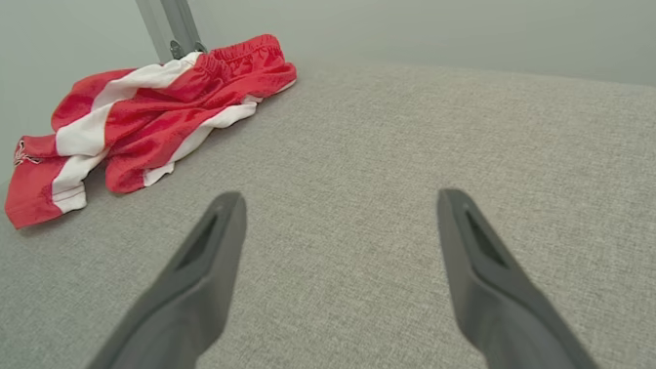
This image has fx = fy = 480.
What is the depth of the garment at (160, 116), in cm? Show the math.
True size: about 26.2 cm
Opposite edges: (14, 166), (296, 71)
Size in the image = sqrt((296 - 14)^2 + (166 - 71)^2) = 298 px
Depth = focal length * true size / size in the image = 480 * 26.2 / 298 = 42.2 cm
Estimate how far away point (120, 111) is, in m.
0.399
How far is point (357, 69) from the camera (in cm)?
50.8
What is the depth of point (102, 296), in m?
0.299
